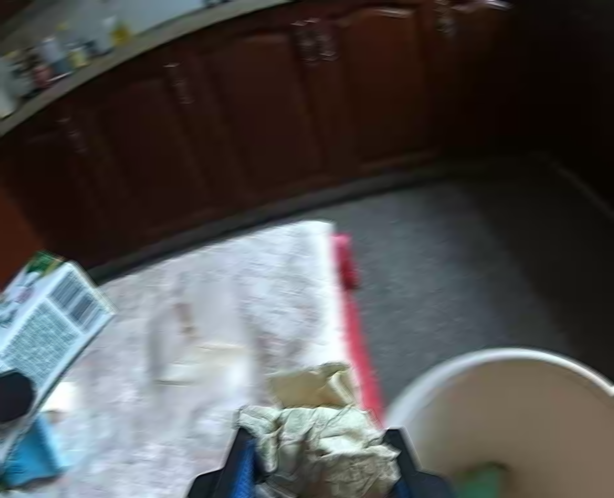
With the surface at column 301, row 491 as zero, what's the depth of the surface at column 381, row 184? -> 139.5 cm
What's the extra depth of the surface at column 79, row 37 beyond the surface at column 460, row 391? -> 99.3 cm
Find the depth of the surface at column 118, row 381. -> 32.8 cm
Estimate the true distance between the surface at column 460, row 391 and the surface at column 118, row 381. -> 32.7 cm
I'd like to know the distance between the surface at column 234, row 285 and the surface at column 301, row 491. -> 30.7 cm
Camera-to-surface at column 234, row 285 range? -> 38.7 cm
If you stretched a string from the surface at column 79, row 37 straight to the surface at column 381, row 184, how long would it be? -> 140.2 cm
